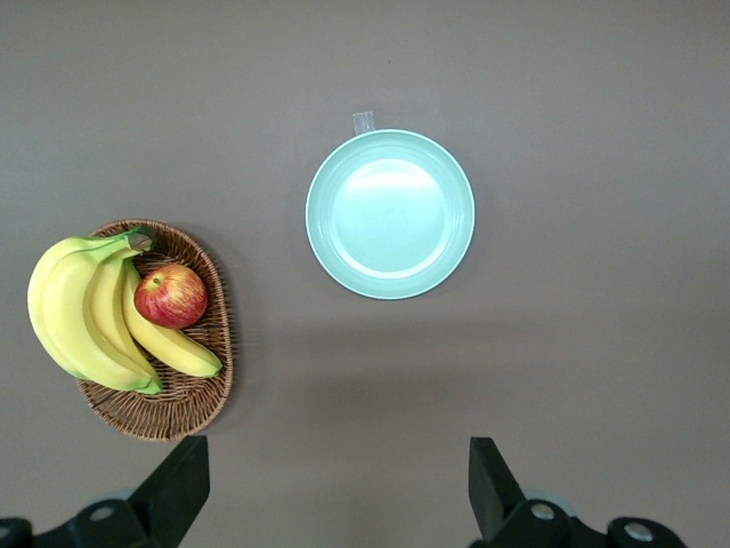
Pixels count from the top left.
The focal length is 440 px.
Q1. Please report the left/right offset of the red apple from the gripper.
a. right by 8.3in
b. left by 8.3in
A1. b. left by 8.3in

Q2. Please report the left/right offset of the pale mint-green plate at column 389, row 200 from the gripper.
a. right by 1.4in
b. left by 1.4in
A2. a. right by 1.4in

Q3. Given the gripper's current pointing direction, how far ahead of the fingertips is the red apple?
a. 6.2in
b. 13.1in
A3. b. 13.1in

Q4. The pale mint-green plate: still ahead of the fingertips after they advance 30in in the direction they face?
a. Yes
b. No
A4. b. No

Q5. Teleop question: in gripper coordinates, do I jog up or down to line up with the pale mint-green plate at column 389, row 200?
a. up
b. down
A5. a. up

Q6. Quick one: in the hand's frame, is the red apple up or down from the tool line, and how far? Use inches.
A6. Up by 0.5in

